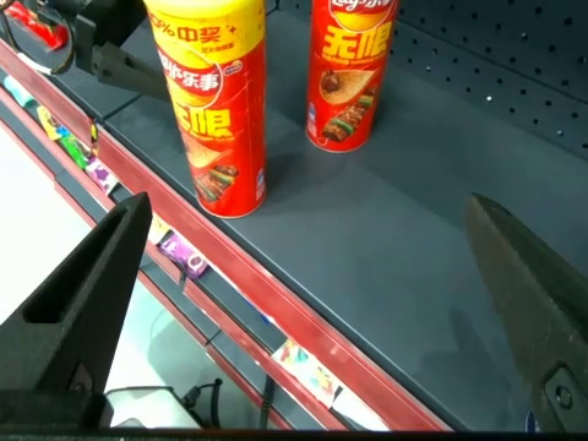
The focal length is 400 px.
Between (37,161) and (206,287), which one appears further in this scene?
(37,161)

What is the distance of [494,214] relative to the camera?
113mm

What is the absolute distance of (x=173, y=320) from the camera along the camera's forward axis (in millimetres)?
1217

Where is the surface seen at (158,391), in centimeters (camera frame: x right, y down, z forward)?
(-32.1, 40.5, 92.9)

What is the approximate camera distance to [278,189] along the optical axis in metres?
0.386

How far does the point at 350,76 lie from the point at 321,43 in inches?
1.40

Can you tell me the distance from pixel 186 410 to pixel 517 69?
92.8 cm

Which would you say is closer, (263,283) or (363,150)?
(263,283)

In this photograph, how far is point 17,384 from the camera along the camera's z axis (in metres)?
0.065

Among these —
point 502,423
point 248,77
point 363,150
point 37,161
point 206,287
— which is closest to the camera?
point 248,77

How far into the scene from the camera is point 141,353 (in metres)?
1.191

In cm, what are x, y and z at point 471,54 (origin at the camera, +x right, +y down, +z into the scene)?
(18.0, -16.9, 42.0)

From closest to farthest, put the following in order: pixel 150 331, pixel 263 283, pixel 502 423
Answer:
pixel 502 423, pixel 263 283, pixel 150 331

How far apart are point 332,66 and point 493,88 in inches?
7.98

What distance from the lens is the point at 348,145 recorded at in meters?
0.404

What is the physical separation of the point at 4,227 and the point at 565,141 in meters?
1.661

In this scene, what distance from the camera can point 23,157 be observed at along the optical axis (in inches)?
61.09

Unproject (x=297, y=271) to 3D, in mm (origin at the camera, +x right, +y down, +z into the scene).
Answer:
(2, 43, 338)

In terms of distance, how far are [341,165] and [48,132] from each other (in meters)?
0.864

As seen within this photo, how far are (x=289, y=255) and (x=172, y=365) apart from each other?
3.198 ft

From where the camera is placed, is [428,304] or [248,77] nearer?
[248,77]

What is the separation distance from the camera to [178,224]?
39.8 centimetres

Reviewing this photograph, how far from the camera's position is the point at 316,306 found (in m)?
0.326
